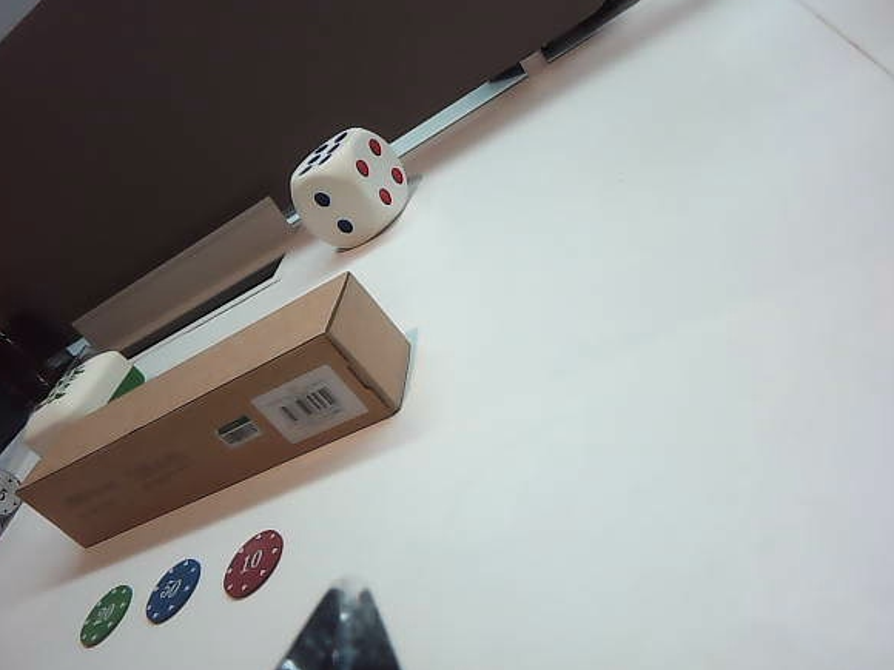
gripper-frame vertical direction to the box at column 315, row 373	down
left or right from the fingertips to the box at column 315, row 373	left
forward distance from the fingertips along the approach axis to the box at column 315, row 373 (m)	0.26
